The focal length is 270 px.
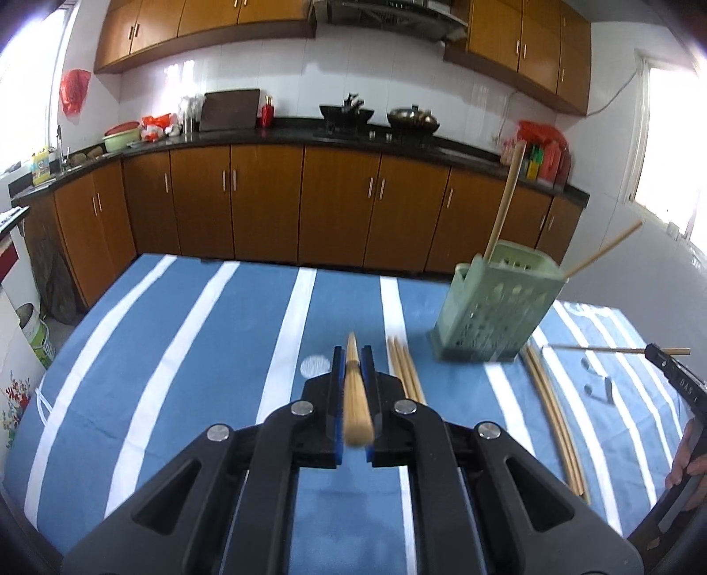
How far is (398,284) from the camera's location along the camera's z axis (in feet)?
1.45

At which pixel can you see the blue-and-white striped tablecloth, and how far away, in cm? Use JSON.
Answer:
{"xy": [199, 354], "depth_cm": 27.1}

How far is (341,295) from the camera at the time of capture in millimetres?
400

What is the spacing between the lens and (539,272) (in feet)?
0.95

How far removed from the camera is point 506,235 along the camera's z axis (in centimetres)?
150.3

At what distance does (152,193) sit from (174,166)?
0.785 feet

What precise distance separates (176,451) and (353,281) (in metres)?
0.34

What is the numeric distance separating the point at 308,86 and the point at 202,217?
1.08m

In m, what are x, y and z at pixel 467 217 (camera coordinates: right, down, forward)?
(0.663, -0.412, 1.436)

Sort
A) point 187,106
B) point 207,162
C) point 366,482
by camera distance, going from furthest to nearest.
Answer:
point 187,106, point 207,162, point 366,482

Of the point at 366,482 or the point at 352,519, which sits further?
the point at 366,482

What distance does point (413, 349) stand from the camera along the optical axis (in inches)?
12.98

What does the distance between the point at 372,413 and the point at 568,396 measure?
1.241 feet

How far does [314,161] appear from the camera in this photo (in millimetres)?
1221

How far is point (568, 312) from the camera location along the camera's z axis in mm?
460

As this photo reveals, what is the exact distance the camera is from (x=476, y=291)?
0.833ft

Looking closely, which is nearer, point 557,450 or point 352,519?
point 352,519

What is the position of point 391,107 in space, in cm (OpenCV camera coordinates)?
(26.1, -122.3, 152.7)
